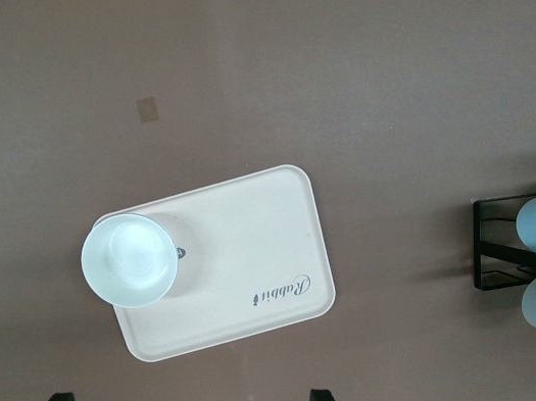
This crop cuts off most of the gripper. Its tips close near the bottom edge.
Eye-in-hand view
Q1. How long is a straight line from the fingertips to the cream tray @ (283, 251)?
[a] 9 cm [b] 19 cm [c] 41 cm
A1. c

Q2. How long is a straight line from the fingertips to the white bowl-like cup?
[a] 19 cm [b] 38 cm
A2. b

